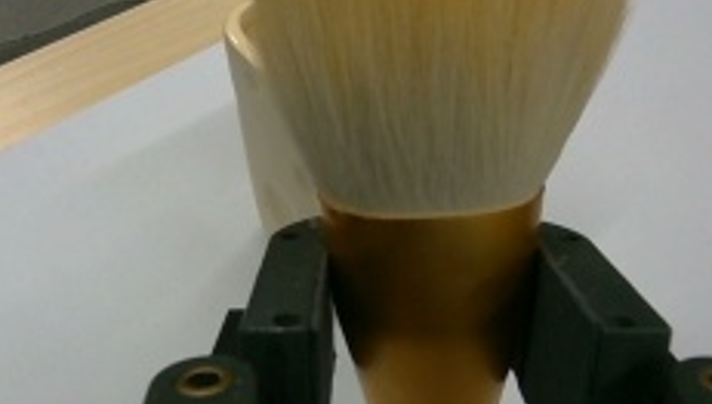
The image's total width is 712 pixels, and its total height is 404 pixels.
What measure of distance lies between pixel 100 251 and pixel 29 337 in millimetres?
47

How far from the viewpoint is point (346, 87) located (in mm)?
68

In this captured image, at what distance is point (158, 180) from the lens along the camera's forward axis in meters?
0.32

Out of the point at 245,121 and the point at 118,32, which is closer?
the point at 245,121

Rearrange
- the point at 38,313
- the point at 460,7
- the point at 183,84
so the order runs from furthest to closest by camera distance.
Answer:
1. the point at 183,84
2. the point at 38,313
3. the point at 460,7

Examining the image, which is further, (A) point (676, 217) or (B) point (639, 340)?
(A) point (676, 217)

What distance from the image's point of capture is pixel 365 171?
7.2cm

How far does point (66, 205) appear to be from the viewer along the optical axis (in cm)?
31.4

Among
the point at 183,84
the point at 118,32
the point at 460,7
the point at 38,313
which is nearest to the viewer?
the point at 460,7

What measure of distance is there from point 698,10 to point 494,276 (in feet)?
1.34

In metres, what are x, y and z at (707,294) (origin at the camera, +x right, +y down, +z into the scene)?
(0.150, 0.039, 0.279)

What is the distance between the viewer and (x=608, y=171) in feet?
1.07

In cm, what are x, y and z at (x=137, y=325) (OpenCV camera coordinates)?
(-8.9, 5.0, 27.0)

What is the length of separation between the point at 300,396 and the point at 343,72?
35 millimetres

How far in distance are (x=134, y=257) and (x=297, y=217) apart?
90mm

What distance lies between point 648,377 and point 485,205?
0.085 ft

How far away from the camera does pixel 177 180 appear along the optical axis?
12.70 inches

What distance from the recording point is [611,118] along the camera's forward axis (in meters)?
0.35

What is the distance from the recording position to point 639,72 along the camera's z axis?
1.232ft

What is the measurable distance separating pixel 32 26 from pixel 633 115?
1.54 m

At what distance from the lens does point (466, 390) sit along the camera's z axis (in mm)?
87

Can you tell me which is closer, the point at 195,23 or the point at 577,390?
the point at 577,390

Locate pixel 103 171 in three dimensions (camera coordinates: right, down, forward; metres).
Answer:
(-0.123, -0.015, 0.327)
